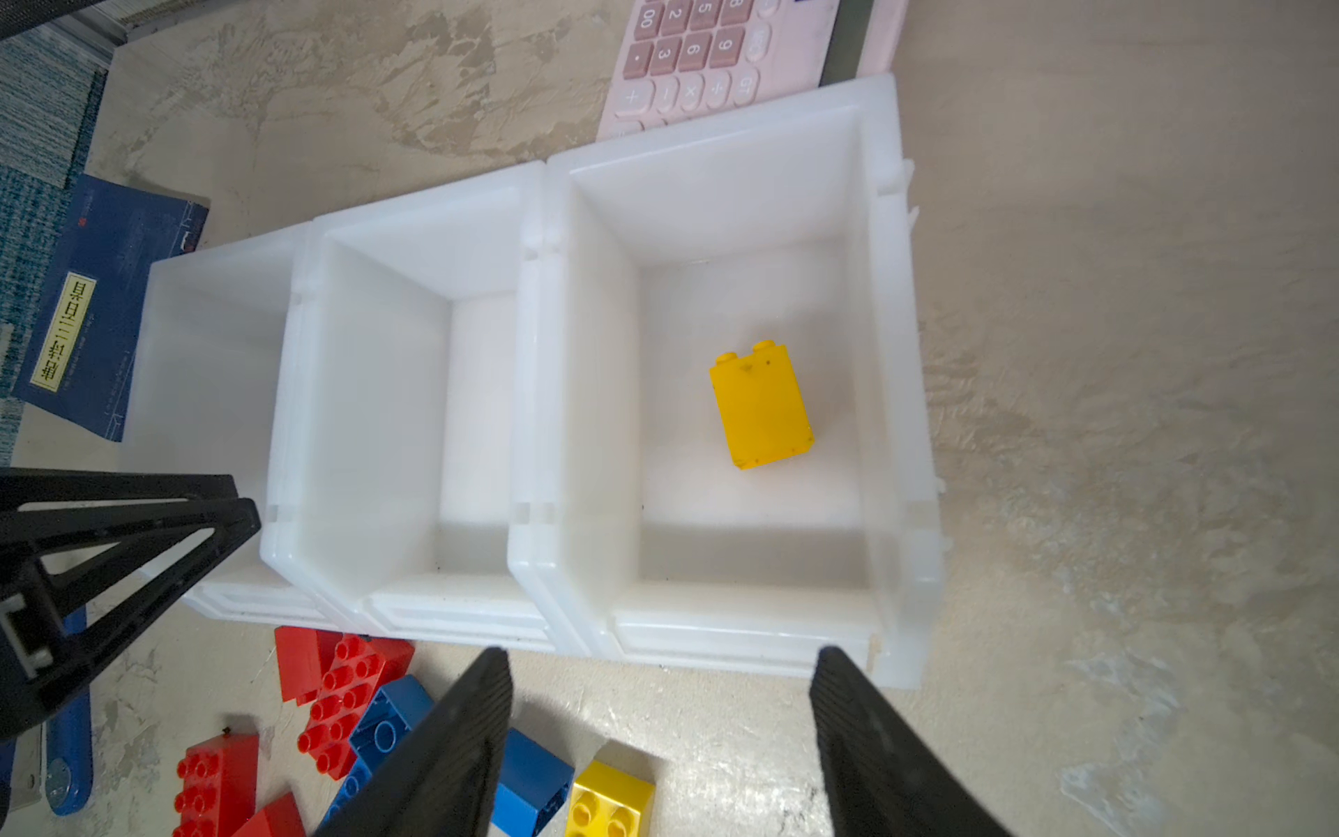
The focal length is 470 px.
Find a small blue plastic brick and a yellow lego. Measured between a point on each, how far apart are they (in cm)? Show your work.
Small blue plastic brick: at (537, 774), depth ≈ 21.2 cm
Yellow lego: at (755, 385), depth ≈ 18.6 cm
Offset across the image ≈ 18.8 cm
Depth offset = 21.2 - 18.6 = 2.6 cm
Total distance = √(offset across the image² + depth offset²) = √(18.8² + 2.6²) = 19.0 cm
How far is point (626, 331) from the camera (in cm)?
22.1
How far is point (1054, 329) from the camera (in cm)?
18.7
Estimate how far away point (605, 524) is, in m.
0.187
